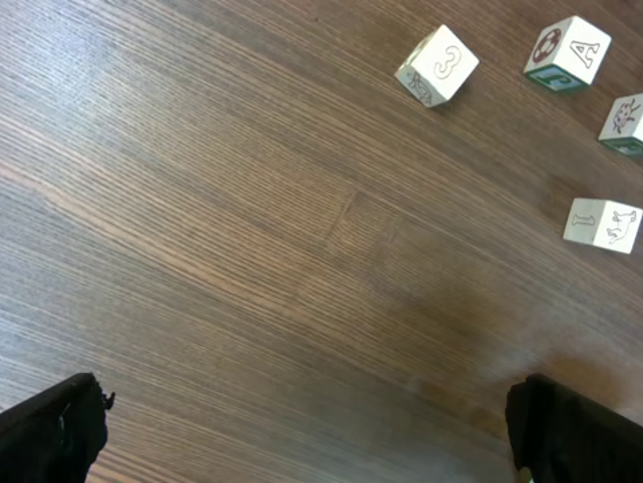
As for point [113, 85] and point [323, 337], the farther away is point [323, 337].
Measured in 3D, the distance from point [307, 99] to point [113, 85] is 4 in.
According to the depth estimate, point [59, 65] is 9 in from the camera.
